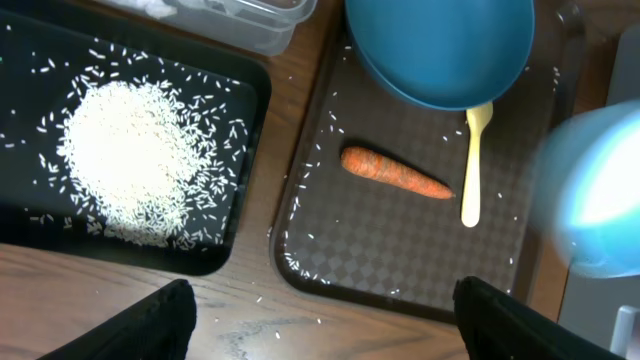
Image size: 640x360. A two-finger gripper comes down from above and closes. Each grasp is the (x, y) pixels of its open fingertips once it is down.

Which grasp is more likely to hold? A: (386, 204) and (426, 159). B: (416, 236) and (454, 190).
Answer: A

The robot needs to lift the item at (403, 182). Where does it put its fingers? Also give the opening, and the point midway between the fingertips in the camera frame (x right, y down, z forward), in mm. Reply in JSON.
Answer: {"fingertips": [[393, 196], [405, 157]], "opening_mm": 44, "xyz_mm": [80, -4, 338]}

